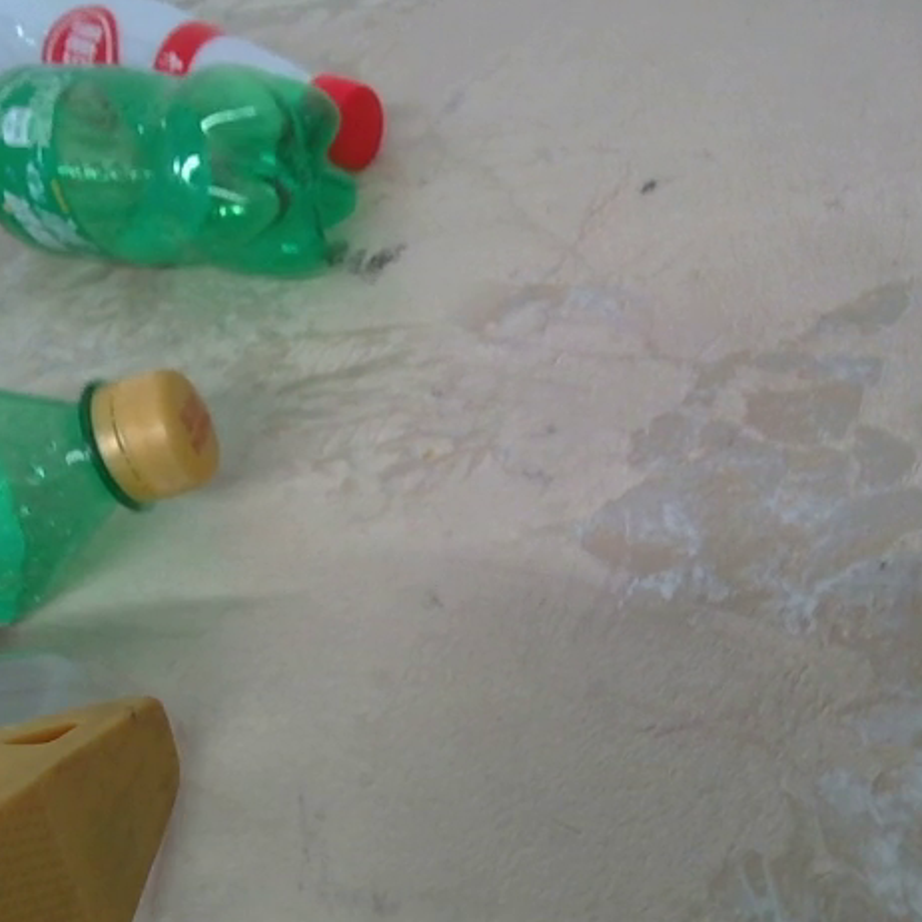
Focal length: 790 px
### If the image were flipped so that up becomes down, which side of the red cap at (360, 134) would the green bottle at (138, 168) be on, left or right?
Left

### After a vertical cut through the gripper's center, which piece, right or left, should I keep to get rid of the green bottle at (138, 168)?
Right

